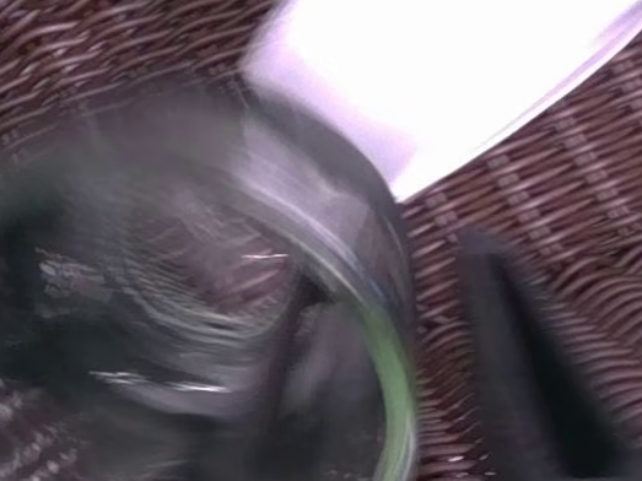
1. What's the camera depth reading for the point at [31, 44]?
Maybe 243 millimeters.
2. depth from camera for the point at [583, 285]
It's 222 millimeters away.
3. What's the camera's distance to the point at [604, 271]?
It's about 225 millimeters away.
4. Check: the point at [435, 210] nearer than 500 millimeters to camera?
yes
